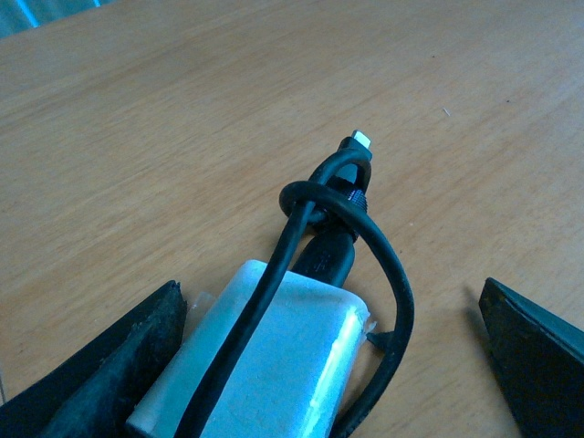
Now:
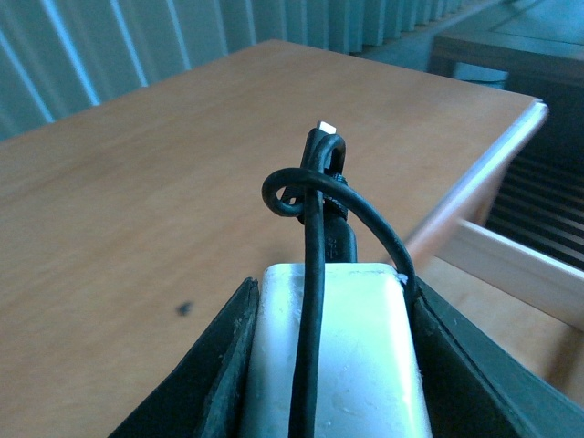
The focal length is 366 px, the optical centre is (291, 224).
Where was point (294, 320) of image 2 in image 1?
moved
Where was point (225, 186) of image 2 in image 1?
[388, 93]
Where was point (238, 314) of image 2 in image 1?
on the gripper
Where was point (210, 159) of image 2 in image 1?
[351, 52]
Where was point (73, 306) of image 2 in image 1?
[166, 267]
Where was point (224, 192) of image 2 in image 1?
[387, 101]
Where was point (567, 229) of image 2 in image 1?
out of view
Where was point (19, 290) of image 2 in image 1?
[82, 228]
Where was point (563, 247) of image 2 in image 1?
out of view
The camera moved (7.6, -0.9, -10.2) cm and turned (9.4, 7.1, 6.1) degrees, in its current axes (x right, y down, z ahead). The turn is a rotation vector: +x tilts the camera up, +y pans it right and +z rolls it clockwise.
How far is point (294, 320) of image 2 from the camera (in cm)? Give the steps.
Match in image 1: it moved, so can't triangulate
Depth ≈ 8.0 cm
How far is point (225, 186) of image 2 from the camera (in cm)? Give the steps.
Match in image 1: (388, 93)
Lens distortion: small
Without the rotation = (388, 93) rotated by (-9.4, -7.1, -6.1) degrees = (327, 153)
Shift in x = 327 - 225 = 102 px
Pixels from centre = 327 - 291 = 36 px
Depth = (focal length × move right - pixels from centre × move ahead) / shift = (366 × 7.6 - 36 × (-10.2)) / 102 = (2781.6 - (-367.2)) / 102 = 3148.8 / 102 = 30.9 cm
